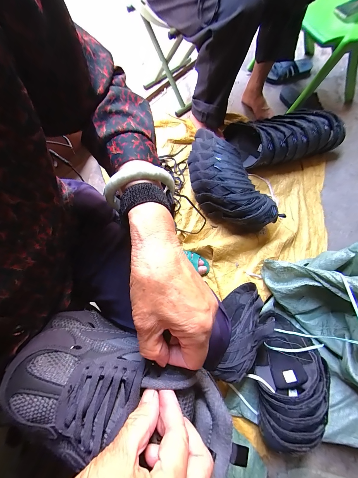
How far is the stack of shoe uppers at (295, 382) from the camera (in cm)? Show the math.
Opposite edges: (277, 313), (277, 451)
Physical span ≈ 37.7 cm
Apparent span = 451 − 313 = 138 px
Focal length ≈ 200 px
Depth = focal length × physical span ÷ apparent span = 200 × 37.7 ÷ 138 = 54.6 cm
